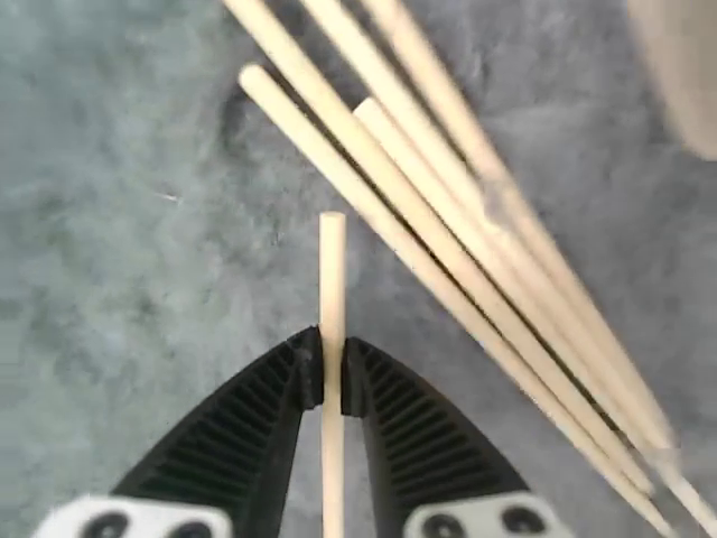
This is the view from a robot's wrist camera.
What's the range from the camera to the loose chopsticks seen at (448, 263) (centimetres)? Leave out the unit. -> 13.7
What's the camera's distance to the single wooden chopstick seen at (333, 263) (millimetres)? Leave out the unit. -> 133
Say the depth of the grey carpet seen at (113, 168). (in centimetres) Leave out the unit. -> 12.7
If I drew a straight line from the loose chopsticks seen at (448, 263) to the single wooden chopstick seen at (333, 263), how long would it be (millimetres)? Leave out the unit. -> 31
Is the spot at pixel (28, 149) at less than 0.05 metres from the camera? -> no
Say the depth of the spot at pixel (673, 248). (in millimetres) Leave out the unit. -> 143
